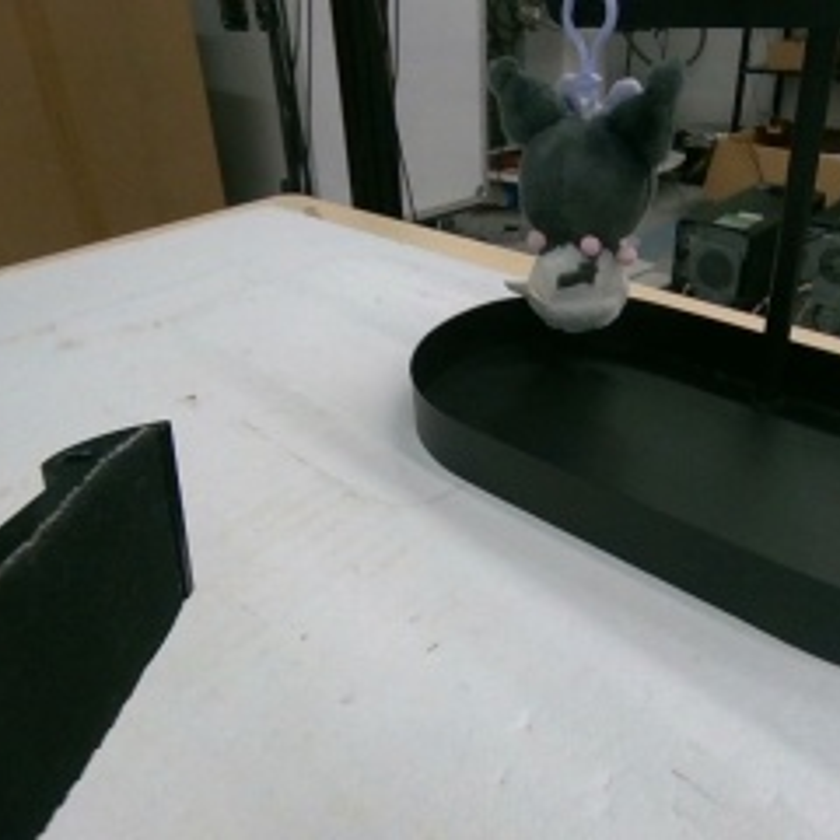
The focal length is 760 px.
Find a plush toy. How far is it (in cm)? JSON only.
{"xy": [593, 145], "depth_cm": 33.8}
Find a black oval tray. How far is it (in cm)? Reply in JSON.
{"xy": [754, 495], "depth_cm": 31.6}
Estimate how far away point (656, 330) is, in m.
0.41
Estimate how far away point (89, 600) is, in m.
0.07
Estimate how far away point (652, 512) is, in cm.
26.6
